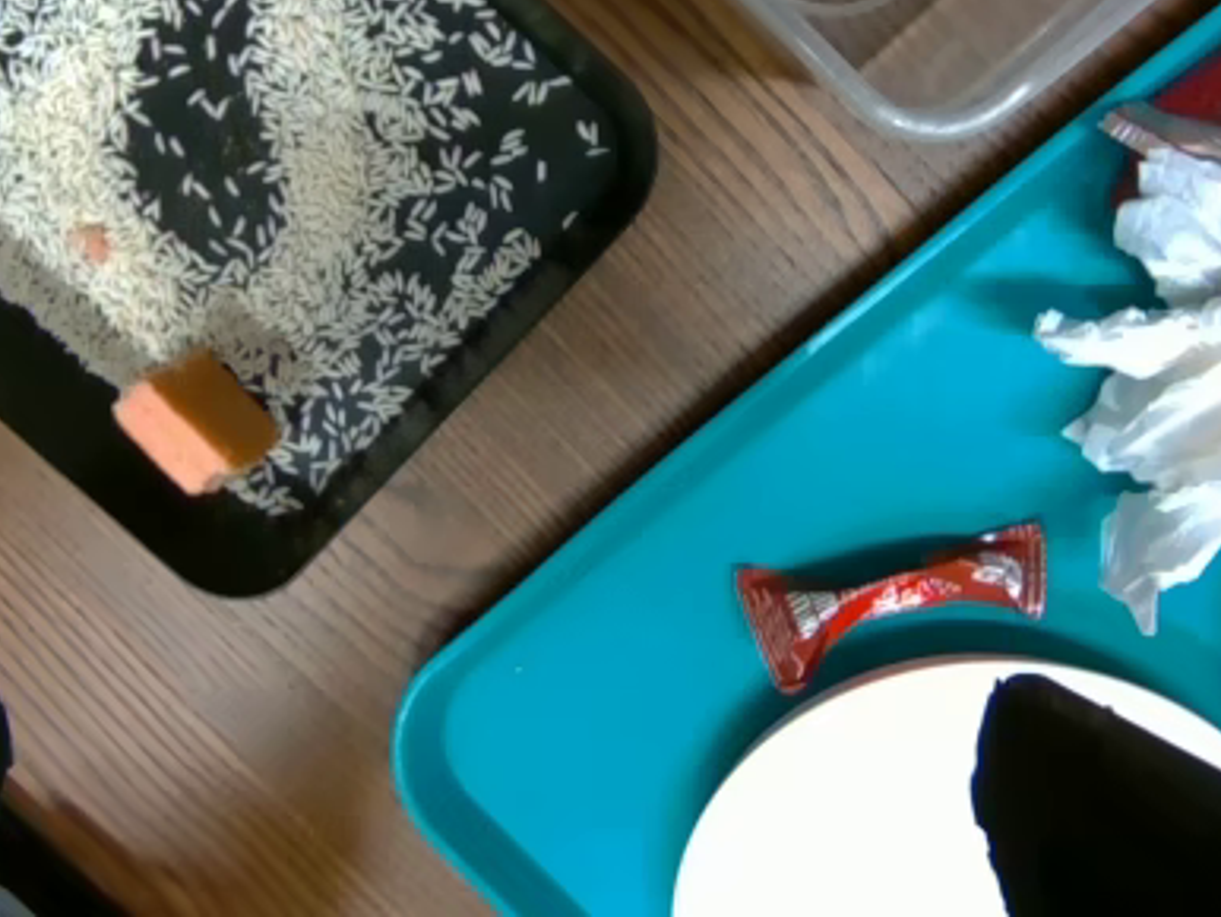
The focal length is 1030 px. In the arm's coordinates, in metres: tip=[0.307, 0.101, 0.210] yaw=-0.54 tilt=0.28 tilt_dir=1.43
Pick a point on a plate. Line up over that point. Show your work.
Plate: pixel (839, 820)
Where the gripper would land: (568, 320)
Error right in the picture ≈ 0.091 m
Error up in the picture ≈ -0.158 m
Picture right, in the arm's axes = (cos(yaw), sin(yaw)) = (cos(-0.54), sin(-0.54)) = (0.858, -0.514)
Picture up, in the arm's axes = (-sin(yaw), cos(yaw)) = (0.514, 0.858)
Move = error right · picture right + error up · picture up = 0.091 · (0.858, -0.514) + (-0.158) · (0.514, 0.858) = (-0.003, -0.182) m
Target = tip + move = (0.307, 0.101) + (-0.003, -0.182) = (0.304, -0.081) m
Distance to move = √((-0.003)² + (-0.182)²) = 0.182 m
Lined up already (within 0.02 m)? 0.182 ≥ 0.02, so no
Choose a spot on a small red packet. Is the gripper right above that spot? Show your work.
Small red packet: pixel (985, 570)
Where the gripper would land: (568, 320)
Error right in the picture ≈ 0.124 m
Error up in the picture ≈ -0.068 m
Picture right, in the arm's axes = (cos(yaw), sin(yaw)) = (cos(-0.54), sin(-0.54)) = (0.858, -0.514)
Picture up, in the arm's axes = (-sin(yaw), cos(yaw)) = (0.514, 0.858)
Move = error right · picture right + error up · picture up = 0.124 · (0.858, -0.514) + (-0.068) · (0.514, 0.858) = (0.071, -0.122) m
Target = tip + move = (0.307, 0.101) + (0.071, -0.122) = (0.378, -0.021) m
Distance to move = √(0.071² + (-0.122)²) = 0.141 m
Lined up (within 0.02 m)? 0.141 ≥ 0.02, so no
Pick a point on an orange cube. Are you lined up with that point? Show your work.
Orange cube: pixel (197, 425)
Where the gripper would land: (568, 320)
Error right in the picture ≈ -0.102 m
Error up in the picture ≈ -0.027 m
Picture right, in the arm's axes = (cos(yaw), sin(yaw)) = (cos(-0.54), sin(-0.54)) = (0.858, -0.514)
Picture up, in the arm's axes = (-sin(yaw), cos(yaw)) = (0.514, 0.858)
Move = error right · picture right + error up · picture up = -0.102 · (0.858, -0.514) + (-0.027) · (0.514, 0.858) = (-0.101, 0.029) m
Target = tip + move = (0.307, 0.101) + (-0.101, 0.029) = (0.206, 0.130) m
Distance to move = √((-0.101)² + 0.029²) = 0.105 m
Lined up (within 0.02 m)? 0.105 ≥ 0.02, so no
